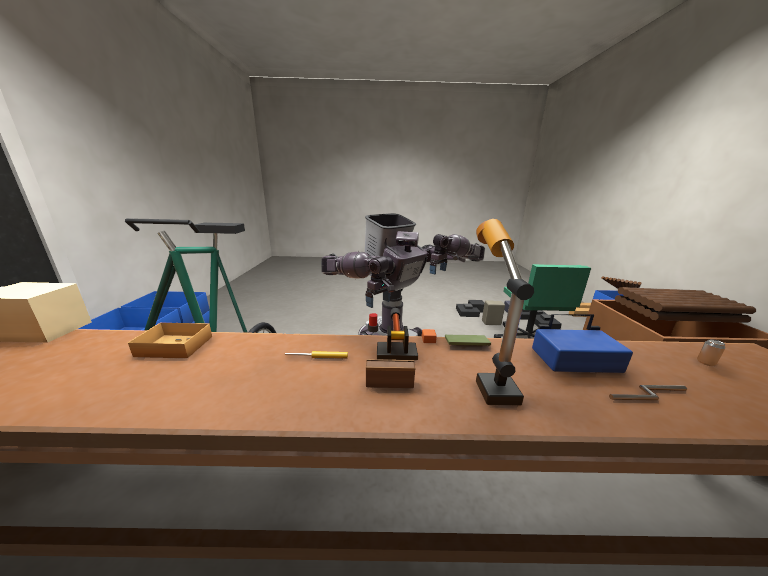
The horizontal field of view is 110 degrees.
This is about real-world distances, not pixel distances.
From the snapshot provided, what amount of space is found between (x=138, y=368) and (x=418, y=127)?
602.9 cm

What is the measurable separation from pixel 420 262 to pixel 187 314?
2185 millimetres

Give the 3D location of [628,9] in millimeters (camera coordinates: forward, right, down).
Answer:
(3086, 2791, -3179)

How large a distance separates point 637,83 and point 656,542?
4.838 m

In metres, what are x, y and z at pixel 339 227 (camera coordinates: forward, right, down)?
(6.332, -1.042, -1.417)

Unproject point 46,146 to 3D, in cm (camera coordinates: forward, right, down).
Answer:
(214.6, -268.0, -112.3)

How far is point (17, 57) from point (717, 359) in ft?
15.628

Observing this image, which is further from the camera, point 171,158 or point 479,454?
point 171,158

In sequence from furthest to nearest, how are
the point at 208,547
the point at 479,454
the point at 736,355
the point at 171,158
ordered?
the point at 171,158, the point at 736,355, the point at 208,547, the point at 479,454

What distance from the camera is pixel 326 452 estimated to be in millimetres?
844

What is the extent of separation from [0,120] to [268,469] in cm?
297.1

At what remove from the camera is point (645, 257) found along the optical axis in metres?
3.305

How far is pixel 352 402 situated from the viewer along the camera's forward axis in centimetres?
104.1

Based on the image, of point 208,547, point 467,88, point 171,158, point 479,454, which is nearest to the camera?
point 479,454

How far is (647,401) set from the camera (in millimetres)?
1083

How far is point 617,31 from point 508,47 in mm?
1305

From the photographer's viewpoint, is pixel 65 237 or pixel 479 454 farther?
pixel 65 237

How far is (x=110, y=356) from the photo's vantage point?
127.6cm

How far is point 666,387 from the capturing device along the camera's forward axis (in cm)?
113.7

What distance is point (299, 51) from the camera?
4.252m

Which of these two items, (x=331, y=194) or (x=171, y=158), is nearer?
(x=171, y=158)

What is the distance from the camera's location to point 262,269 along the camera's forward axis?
551.7 centimetres

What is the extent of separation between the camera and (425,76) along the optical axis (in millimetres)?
5087
